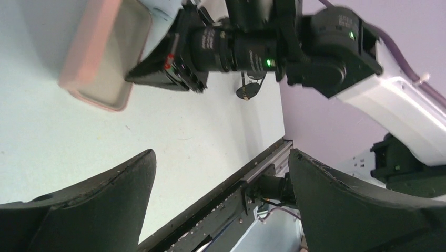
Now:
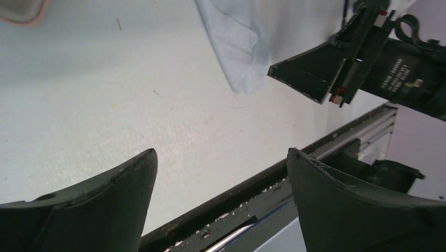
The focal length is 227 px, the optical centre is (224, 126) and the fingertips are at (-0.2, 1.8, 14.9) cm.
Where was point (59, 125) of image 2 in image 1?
[57, 153]
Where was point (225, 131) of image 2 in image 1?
[177, 158]
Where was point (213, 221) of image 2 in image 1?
[177, 240]
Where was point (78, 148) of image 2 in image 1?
[69, 173]
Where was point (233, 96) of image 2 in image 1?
[181, 130]
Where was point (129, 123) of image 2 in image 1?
[109, 152]
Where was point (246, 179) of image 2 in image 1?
[196, 201]
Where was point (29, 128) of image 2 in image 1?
[34, 156]
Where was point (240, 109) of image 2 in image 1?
[186, 140]
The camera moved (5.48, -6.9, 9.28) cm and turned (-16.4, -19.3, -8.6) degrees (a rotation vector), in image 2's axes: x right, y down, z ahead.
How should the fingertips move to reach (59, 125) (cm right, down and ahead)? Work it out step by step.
Same point in image 1: (57, 153)
Lens distortion: small
With the camera's turn undone = (57, 153) rotated by (16.4, 19.3, 8.6) degrees = (155, 71)
Disparity in x = 155 - 59 = 96 px
Pixels from centre = 155 - 224 = -69 px
Depth = (focal length · move right - pixels from centre · move ahead) / disparity = (227 · 5.48 - (-69) · 9.28) / 96 = (1243.96 - (-640.32)) / 96 = 1884.28 / 96 = 19.6 cm
Right of the camera ≈ -14.4 cm
Down from the camera ≈ -0.1 cm
From the fingertips = (right, down, depth) - fingertips = (-14.4, -0.1, 19.6) - (-0.2, 1.8, 14.9) = (-14.2, -1.9, 4.7) cm
Would the fingertips close on that exact spot? no
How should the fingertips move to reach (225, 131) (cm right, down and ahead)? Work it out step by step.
Same point in image 1: (177, 158)
Lens distortion: small
With the camera's turn undone = (177, 158) rotated by (16.4, 19.3, 8.6) degrees = (255, 91)
Disparity in y = 91 - 131 = -40 px
Pixels from centre = 91 - 126 = -35 px
Depth = (focal length · move down - pixels from centre · move ahead) / disparity = (227 · (-6.9) - (-35) · 9.28) / (-40) = (-1566.3 - (-324.8)) / (-40) = -1241.5 / (-40) = 31.0 cm
Right of the camera = (x - centre x) · depth / focal length = (225 - 224) · 31.0 / 227 = 0.1 cm
Down from the camera = (y - centre y) · depth / focal length = (131 - 126) · 31.0 / 227 = 0.7 cm
From the fingertips = (right, down, depth) - fingertips = (0.1, 0.7, 31.0) - (-0.2, 1.8, 14.9) = (0.3, -1.1, 16.1) cm
Would the fingertips close on that exact spot? no
